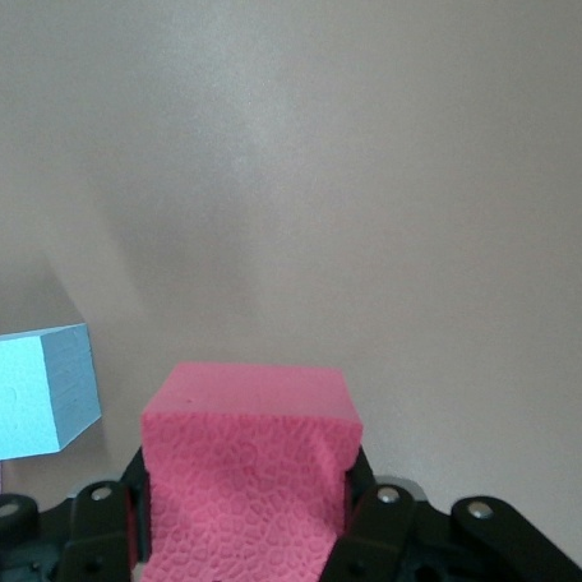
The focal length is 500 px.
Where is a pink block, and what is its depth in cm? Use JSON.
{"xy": [250, 447], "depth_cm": 12.4}
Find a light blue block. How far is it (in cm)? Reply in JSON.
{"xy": [15, 396], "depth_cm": 24.5}
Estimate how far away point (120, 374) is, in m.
0.307
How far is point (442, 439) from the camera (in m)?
0.312
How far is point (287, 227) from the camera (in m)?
0.305
